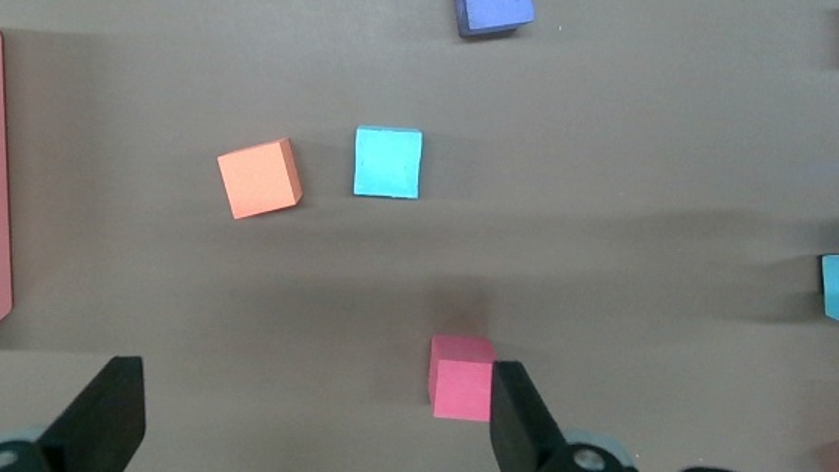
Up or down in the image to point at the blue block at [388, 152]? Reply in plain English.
Up, in the image.

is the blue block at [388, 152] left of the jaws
no

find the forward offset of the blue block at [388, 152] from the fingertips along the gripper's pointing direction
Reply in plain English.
That'd be 37.7 cm.

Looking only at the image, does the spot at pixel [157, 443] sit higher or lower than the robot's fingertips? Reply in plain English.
The spot at pixel [157, 443] is lower in the image.

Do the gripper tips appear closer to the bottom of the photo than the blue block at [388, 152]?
Yes.

